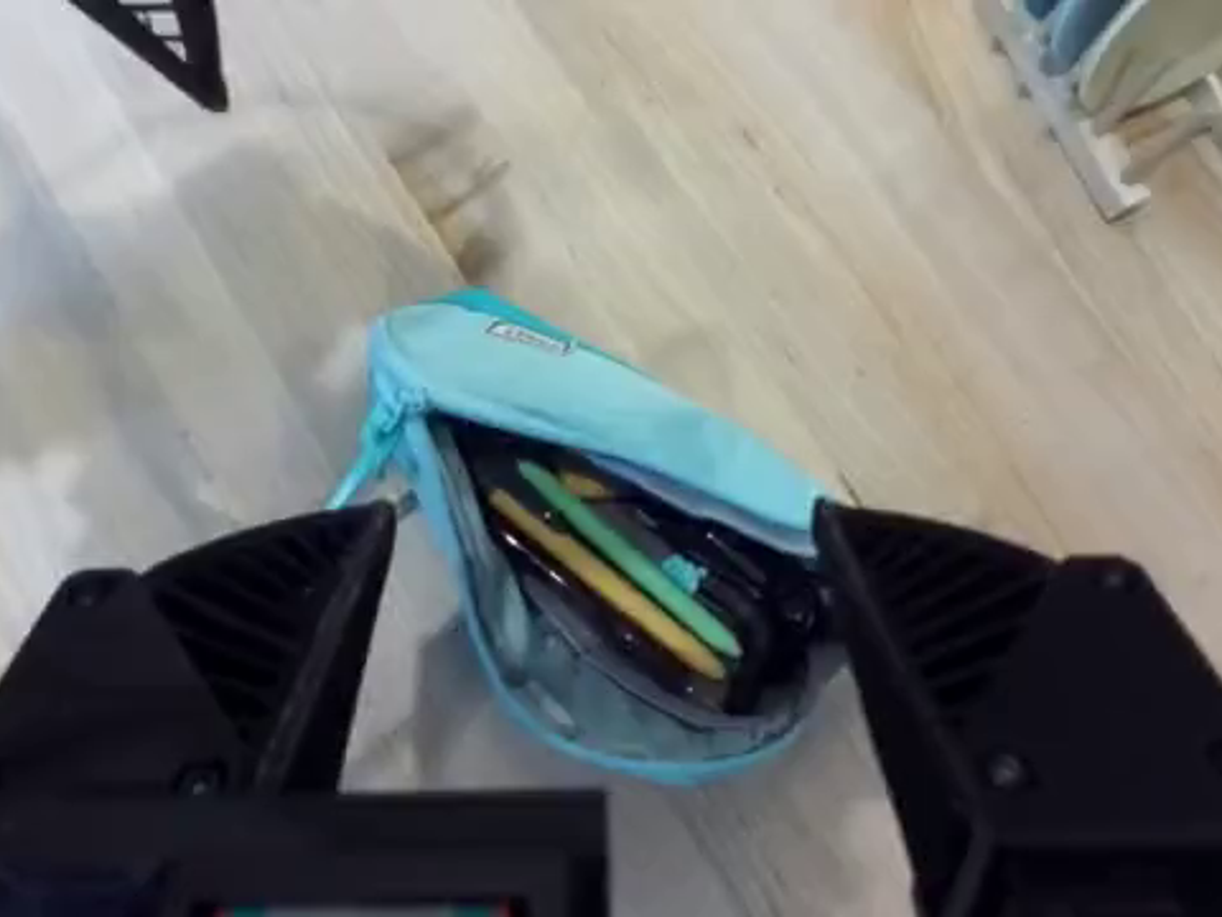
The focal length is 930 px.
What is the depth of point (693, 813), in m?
0.376
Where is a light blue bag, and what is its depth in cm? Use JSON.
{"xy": [474, 365], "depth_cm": 33.6}
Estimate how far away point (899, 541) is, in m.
0.161
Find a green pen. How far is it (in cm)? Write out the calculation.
Position in the image: (627, 559)
Edges: (518, 464), (739, 656)
Apparent size = sqrt((739 - 518)^2 + (656 - 464)^2) = 293 px
Actual size ≈ 11.4 cm
Distance = focal length * actual size / apparent size = 930 * 11.4 / 293 = 36.2 cm
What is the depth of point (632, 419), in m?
0.328
